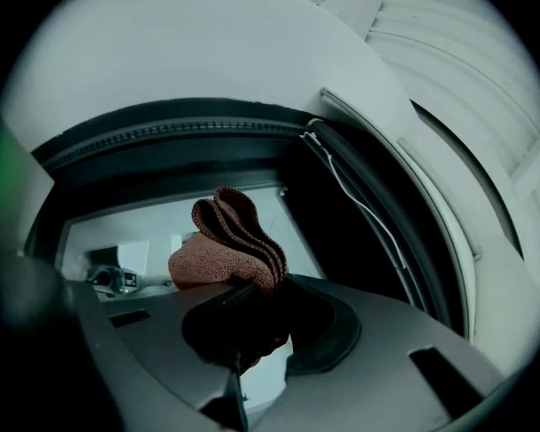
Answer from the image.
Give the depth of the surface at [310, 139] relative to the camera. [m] The camera sees the surface at [310, 139] at a depth of 0.276m.
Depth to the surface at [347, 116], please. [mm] Looking through the camera, the surface at [347, 116] is about 313mm away.
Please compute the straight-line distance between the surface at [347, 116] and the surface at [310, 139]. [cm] The direct distance between the surface at [347, 116] and the surface at [310, 139] works out to 19.6cm.
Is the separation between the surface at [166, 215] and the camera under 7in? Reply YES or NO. NO
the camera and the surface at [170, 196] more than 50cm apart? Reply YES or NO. NO
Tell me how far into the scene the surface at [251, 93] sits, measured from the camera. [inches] The surface at [251, 93] sits 8.3in from the camera.
